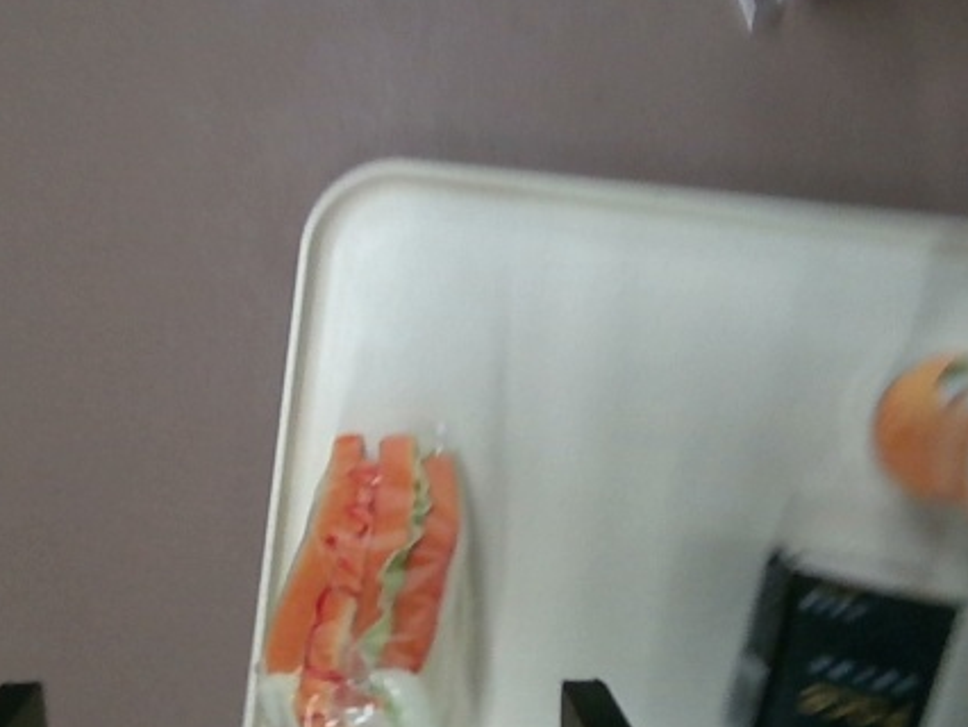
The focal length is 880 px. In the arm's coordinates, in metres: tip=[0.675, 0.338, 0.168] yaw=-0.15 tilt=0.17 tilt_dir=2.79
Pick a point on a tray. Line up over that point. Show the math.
Tray: pixel (605, 344)
Spot straight below the gripper: (410, 505)
Gap right in the picture ≈ 0.067 m
Gap up in the picture ≈ 0.053 m
Picture right, in the arm's axes = (cos(yaw), sin(yaw)) = (cos(-0.15), sin(-0.15)) = (0.989, -0.149)
Picture up, in the arm's axes = (-sin(yaw), cos(yaw)) = (0.149, 0.989)
Move = gap right · picture right + gap up · picture up = 0.067 · (0.989, -0.149) + 0.053 · (0.149, 0.989) = (0.074, 0.042) m
New position = tip + move = (0.675, 0.338) + (0.074, 0.042) = (0.749, 0.380) m
Length of the move = √(0.074² + 0.042²) = 0.085 m
Lined up before the move (within 0.02 m)? 0.085 ≥ 0.02, so no
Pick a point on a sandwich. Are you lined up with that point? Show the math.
Sandwich: pixel (371, 625)
Spot straight below the gripper: (410, 505)
Gap right in the picture ≈ -0.012 m
Gap up in the picture ≈ -0.038 m
Picture right, in the arm's axes = (cos(yaw), sin(yaw)) = (cos(-0.15), sin(-0.15)) = (0.989, -0.149)
Picture up, in the arm's axes = (-sin(yaw), cos(yaw)) = (0.149, 0.989)
Move = gap right · picture right + gap up · picture up = -0.012 · (0.989, -0.149) + (-0.038) · (0.149, 0.989) = (-0.018, -0.036) m
New position = tip + move = (0.675, 0.338) + (-0.018, -0.036) = (0.657, 0.302) m
Length of the move = √((-0.018)² + (-0.036)²) = 0.040 m
Lined up (within 0.02 m)? 0.040 ≥ 0.02, so no
